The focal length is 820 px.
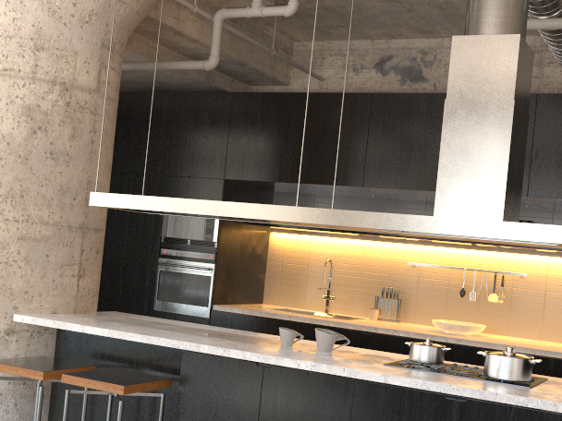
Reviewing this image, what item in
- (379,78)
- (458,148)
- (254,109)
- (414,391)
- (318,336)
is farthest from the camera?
(379,78)

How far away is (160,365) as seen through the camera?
205 inches

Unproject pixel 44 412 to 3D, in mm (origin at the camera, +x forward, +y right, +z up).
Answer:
(5581, -1599, -1371)

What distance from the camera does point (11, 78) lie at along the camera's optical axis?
5564 millimetres

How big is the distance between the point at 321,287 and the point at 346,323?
4.15ft

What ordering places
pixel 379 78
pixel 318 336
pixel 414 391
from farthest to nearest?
pixel 379 78 > pixel 318 336 > pixel 414 391

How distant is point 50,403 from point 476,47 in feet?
11.9

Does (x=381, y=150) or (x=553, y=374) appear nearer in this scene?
(x=553, y=374)

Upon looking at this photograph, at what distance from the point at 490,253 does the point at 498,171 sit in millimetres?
3594

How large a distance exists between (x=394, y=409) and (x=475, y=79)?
1792 millimetres

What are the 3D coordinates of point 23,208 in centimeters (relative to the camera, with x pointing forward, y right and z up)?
(553, -170, 1)

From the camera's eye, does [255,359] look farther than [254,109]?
No

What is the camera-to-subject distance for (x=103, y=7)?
5.76 metres

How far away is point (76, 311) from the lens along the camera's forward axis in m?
5.75

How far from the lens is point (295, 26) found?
8.33 meters

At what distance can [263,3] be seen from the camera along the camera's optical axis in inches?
284

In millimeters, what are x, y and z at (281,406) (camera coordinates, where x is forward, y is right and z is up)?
(4400, 2, -1064)

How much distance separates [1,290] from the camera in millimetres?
5490

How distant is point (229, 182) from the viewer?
8.07m

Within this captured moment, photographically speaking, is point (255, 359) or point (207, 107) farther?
point (207, 107)

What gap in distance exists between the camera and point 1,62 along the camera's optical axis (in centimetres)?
558

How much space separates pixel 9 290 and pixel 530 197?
4.03 meters

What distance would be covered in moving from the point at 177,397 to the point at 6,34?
2694 mm
